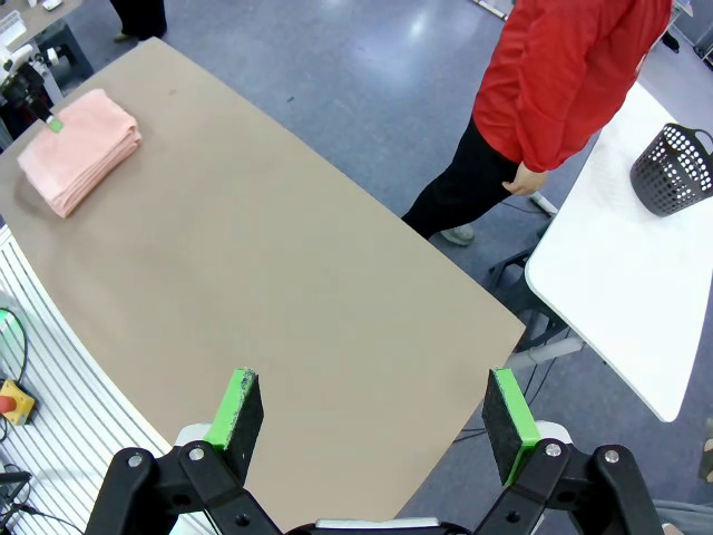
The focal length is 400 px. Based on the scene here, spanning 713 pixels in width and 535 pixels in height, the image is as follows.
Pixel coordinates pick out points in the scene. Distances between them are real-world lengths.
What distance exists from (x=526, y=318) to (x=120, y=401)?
1.51 meters

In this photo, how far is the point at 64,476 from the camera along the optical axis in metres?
0.63

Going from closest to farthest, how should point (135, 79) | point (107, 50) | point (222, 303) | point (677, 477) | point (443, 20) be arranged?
point (222, 303)
point (135, 79)
point (677, 477)
point (107, 50)
point (443, 20)

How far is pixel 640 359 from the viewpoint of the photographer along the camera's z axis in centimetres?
78.3

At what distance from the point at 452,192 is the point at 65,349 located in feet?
3.59

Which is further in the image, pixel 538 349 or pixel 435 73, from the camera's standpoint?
pixel 435 73

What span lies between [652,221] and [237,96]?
3.828 feet

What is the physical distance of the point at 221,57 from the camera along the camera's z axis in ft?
6.48

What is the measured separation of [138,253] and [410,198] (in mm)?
1371

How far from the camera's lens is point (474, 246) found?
1864mm

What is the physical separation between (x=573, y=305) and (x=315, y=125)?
1531 millimetres

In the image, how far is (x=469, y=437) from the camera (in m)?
1.60

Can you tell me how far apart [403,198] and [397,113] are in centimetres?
53.9

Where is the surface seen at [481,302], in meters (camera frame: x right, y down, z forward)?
(0.242, 0.053, 0.759)

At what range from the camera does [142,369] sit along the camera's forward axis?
61.7 centimetres

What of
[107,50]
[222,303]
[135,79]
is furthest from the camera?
[107,50]

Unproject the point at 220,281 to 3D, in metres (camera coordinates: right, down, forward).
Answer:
(-0.246, 0.011, 0.692)

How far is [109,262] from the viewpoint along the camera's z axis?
66.8 cm

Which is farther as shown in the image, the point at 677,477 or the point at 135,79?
the point at 677,477

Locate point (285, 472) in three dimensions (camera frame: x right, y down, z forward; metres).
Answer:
(-0.118, 0.322, 0.602)

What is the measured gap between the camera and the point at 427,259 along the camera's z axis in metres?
0.77

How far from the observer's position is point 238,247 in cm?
71.9

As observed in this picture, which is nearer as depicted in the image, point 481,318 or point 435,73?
point 481,318
